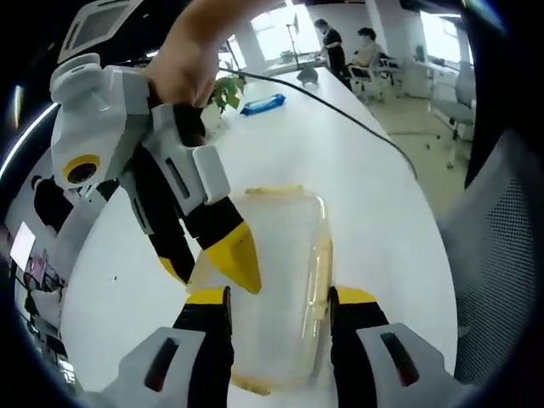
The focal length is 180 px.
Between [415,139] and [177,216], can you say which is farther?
[415,139]

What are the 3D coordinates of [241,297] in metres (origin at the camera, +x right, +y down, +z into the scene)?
(-0.042, 0.111, 0.189)

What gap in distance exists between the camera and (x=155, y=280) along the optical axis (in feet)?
0.771

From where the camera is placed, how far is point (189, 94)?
0.093 m

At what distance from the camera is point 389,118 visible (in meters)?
1.812

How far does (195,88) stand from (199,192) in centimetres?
7.6

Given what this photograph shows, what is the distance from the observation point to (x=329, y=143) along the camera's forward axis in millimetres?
351

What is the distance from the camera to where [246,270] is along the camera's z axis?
102mm

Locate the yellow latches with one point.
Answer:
[321, 272]

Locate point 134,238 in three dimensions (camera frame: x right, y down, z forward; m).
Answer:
(-0.350, 0.085, 0.333)

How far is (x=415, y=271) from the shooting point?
14.7 centimetres

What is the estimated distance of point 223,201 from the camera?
0.098 meters

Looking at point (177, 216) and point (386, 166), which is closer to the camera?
point (177, 216)

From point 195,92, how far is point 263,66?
445.9cm

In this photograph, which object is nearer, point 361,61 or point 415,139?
point 415,139

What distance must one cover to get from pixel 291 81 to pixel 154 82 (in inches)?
46.04

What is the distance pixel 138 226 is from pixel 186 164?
0.421 m

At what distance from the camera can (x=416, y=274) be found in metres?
0.143

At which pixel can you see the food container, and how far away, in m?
[280, 280], 0.192 m
